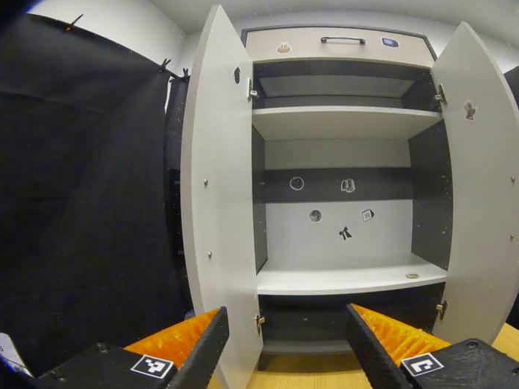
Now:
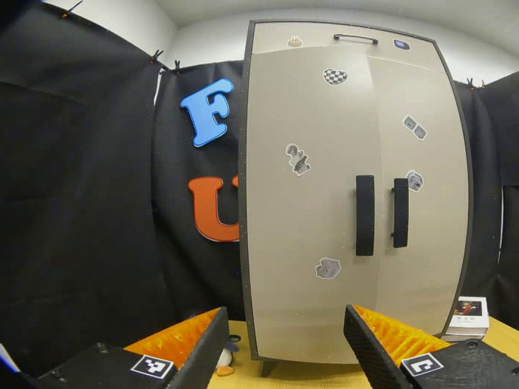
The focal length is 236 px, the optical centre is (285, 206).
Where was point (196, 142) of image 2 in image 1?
hidden
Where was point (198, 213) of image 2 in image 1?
hidden
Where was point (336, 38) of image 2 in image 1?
[323, 41]
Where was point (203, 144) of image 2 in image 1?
hidden
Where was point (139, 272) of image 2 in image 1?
[151, 270]
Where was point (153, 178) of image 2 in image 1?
[165, 181]
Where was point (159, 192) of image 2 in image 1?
[171, 194]
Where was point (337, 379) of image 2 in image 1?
[331, 377]
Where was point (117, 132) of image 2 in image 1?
[129, 138]
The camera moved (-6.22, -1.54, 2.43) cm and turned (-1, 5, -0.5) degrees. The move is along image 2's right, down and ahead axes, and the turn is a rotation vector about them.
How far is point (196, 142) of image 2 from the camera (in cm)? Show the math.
In image 1: hidden, so can't triangulate
Depth ~ 104.4 cm
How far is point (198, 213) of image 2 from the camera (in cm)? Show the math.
In image 1: hidden, so can't triangulate
Depth ~ 105.8 cm
